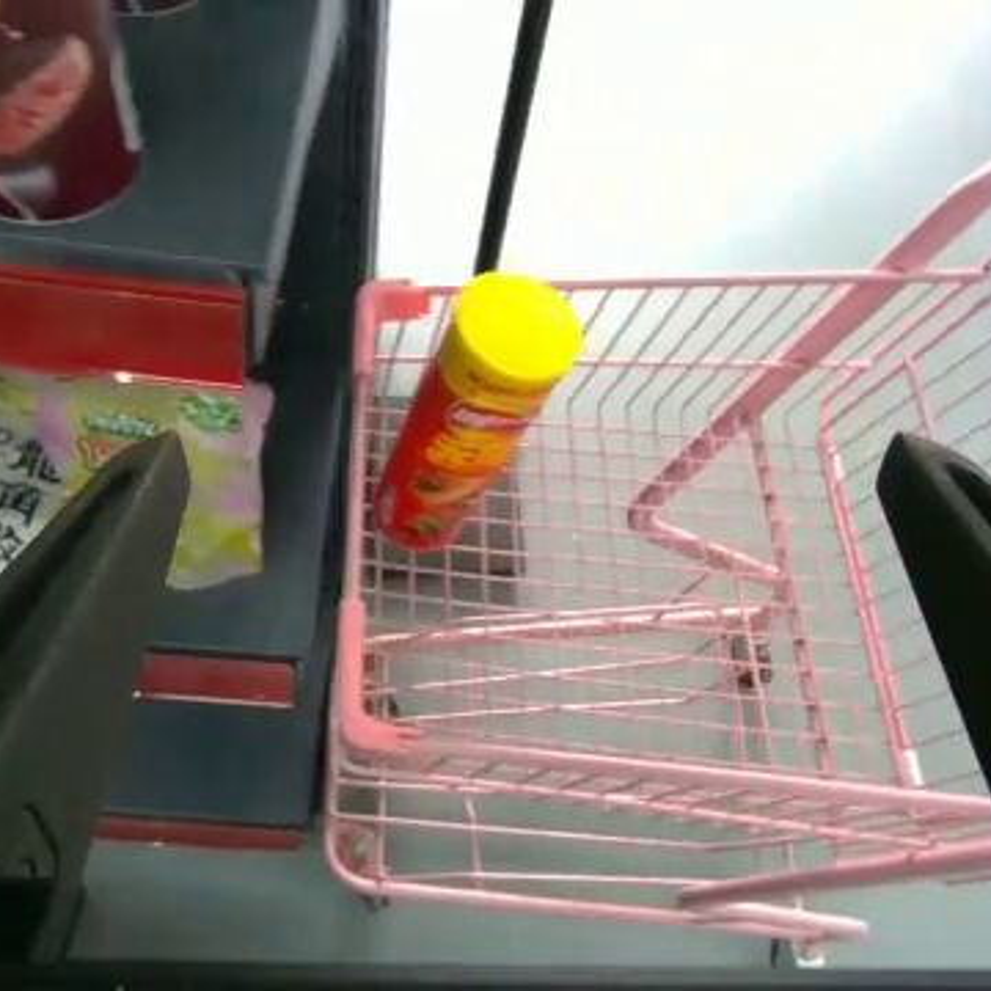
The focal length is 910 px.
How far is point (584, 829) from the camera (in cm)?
113.7
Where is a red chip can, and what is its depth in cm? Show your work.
Pixel: (469, 408)
Endpoints: (419, 389), (522, 434)
Size in pixels = √((522 - 419)² + (434 - 389)²) = 112 px
Actual size ≈ 6.3 cm
Distance from the camera = focal length · actual size / size in pixels = 910 · 6.3 / 112 = 51.2 cm
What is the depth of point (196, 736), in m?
1.030
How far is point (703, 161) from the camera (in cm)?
185.4
